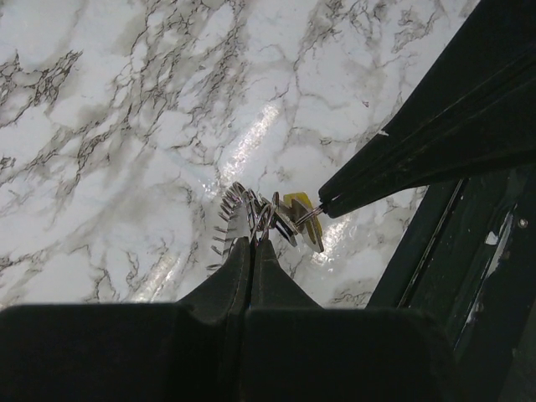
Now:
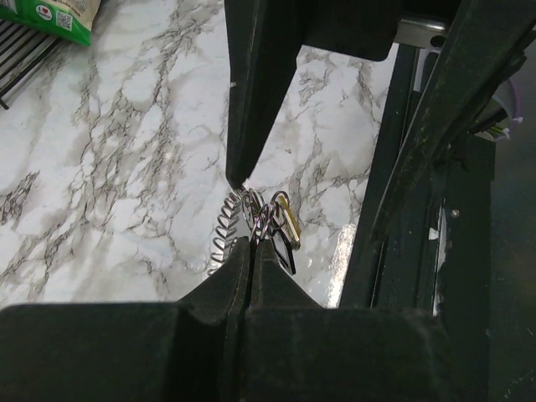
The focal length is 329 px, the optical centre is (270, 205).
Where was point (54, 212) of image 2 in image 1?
[93, 106]
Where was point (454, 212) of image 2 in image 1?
[522, 222]
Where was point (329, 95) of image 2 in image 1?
[428, 47]
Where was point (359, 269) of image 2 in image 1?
[406, 255]
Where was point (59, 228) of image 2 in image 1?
[97, 126]
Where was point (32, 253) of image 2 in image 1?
[64, 147]
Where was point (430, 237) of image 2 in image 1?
[488, 241]
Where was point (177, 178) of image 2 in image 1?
[237, 103]
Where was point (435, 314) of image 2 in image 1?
[468, 321]
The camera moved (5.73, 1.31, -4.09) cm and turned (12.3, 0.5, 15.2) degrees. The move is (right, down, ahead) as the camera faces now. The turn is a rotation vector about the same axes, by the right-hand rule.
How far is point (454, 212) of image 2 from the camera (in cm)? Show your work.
Same point in image 1: (522, 222)
Lens distortion: small
Corrected for the turn = (522, 222) rotated by (-12.3, -0.5, -15.2) degrees = (526, 225)
Shift in x = 526 − 454 = 72 px
Pixels from centre = 526 − 270 = 256 px
Depth = (focal length × move right − pixels from centre × move ahead) ÷ shift = (329 × 5.73 − 256 × (-4.09)) ÷ 72 = (1885.17 − (-1047.04)) ÷ 72 = 2932.21 ÷ 72 = 40.7 cm
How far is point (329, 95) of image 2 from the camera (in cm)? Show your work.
Same point in image 1: (428, 47)
Lens distortion: small
Corrected for the turn = (428, 47) rotated by (-12.3, -0.5, -15.2) degrees = (377, 95)
Shift in x = 377 − 329 = 48 px
Pixels from centre = 377 − 270 = 107 px
Depth = (focal length × move right − pixels from centre × move ahead) ÷ shift = (329 × 5.73 − 107 × (-4.09)) ÷ 48 = (1885.17 − (-437.63)) ÷ 48 = 2322.8 ÷ 48 = 48.4 cm
